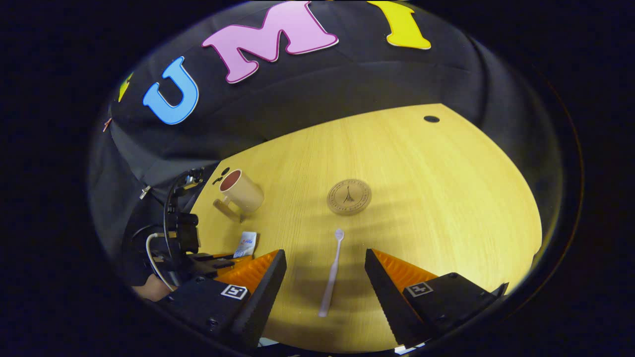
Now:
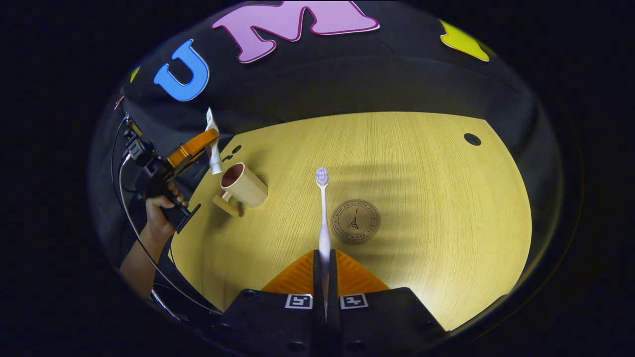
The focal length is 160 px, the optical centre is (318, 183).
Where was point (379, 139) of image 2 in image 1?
[353, 136]
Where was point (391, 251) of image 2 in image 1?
[391, 217]
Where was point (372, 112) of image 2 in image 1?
[343, 118]
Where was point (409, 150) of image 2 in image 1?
[380, 138]
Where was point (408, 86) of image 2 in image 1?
[368, 89]
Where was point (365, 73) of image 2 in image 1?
[331, 84]
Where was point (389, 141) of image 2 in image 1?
[361, 136]
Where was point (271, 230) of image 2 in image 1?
[274, 225]
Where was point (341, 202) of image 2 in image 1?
[333, 185]
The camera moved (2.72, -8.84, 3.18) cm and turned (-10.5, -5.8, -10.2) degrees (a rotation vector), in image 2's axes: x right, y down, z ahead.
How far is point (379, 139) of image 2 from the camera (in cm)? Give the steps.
Match in image 1: (353, 136)
Lens distortion: too large to triangulate
Estimated depth ≈ 39.1 cm
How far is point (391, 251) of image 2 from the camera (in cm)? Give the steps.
Match in image 1: (391, 217)
Lens distortion: too large to triangulate
Estimated depth ≈ 21.8 cm
